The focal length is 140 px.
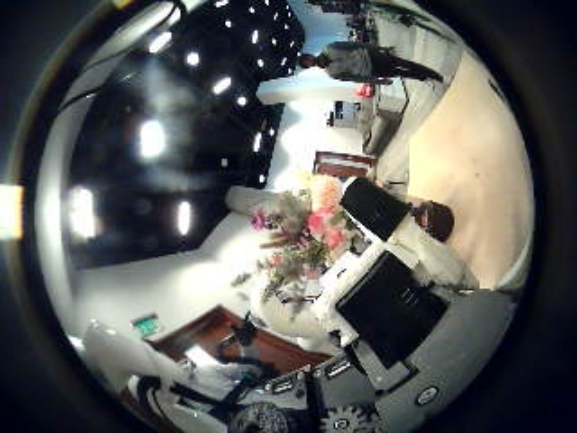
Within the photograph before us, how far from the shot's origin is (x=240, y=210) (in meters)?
3.40

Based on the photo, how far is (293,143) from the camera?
470.9 cm

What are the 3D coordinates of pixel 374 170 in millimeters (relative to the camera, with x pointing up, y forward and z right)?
(440, 1210, 923)

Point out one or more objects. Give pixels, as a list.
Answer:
- bouquet (307, 235)

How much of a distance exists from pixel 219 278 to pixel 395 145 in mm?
4059

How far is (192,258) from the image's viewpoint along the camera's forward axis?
7.536 feet

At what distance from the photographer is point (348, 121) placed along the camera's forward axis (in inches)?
135.30

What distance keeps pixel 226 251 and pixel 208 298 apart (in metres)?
1.17

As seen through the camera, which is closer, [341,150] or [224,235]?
[224,235]

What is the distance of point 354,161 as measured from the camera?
12.299ft

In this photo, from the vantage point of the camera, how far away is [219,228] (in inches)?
125.95

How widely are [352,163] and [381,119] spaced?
1.88m

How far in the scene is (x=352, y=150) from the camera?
3777 mm

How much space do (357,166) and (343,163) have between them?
18.09 inches

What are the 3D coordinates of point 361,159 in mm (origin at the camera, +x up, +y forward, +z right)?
(1619, 3621, 2330)

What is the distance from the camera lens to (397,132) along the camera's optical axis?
6.162ft
